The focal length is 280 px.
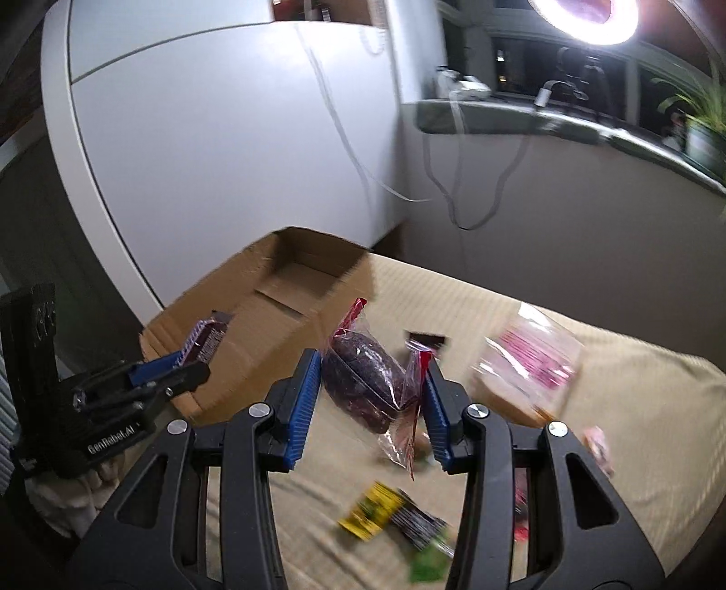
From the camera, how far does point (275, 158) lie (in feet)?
1.288

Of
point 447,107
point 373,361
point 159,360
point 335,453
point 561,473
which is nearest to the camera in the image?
point 561,473

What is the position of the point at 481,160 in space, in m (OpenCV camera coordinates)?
(0.251, -0.271, 0.521)

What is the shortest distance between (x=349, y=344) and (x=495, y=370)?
150 mm

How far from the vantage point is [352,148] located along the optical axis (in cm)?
51.4

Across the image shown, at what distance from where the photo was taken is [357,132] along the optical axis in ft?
1.659

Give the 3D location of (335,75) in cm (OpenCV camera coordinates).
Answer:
(-5.3, -38.9, 40.5)

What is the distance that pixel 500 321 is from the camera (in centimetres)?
28.1

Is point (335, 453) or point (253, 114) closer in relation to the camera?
point (335, 453)

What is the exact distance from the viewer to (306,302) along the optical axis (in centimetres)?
34.3

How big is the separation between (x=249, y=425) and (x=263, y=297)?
1.033 feet

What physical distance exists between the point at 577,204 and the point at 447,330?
43.1cm

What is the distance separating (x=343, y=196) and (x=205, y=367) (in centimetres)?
44.6

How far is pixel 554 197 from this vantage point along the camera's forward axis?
45.9 cm

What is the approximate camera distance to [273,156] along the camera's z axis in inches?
15.31

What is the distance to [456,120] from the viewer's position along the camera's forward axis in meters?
0.492

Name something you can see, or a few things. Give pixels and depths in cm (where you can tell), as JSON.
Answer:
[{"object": "striped bed cover", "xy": [635, 431]}, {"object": "dark cake", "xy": [363, 381], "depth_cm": 10.9}, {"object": "box", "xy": [272, 318], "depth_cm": 33.1}, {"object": "pink-labelled bread bag", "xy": [527, 368], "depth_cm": 20.0}]

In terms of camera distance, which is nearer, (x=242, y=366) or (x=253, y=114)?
(x=242, y=366)
